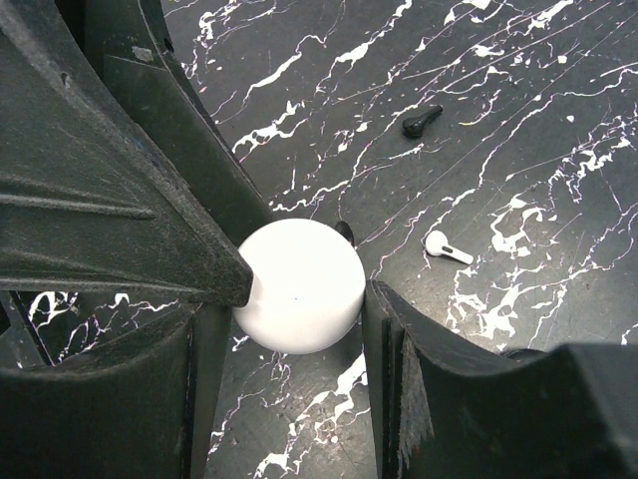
true distance pixel (143, 136) to pixel (458, 19): 30.2 cm
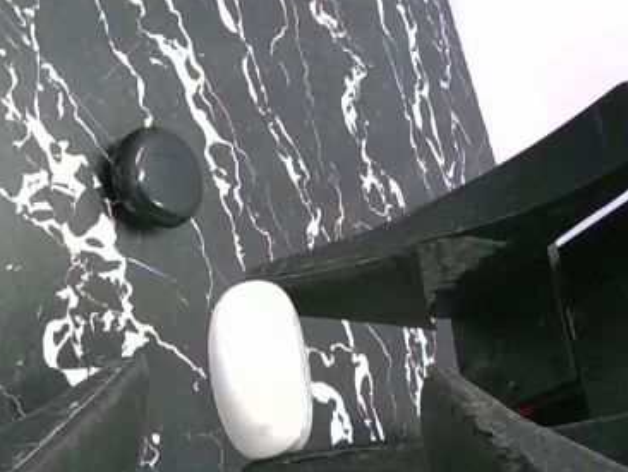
true distance pixel (493, 357) to pixel (441, 91): 45.7 cm
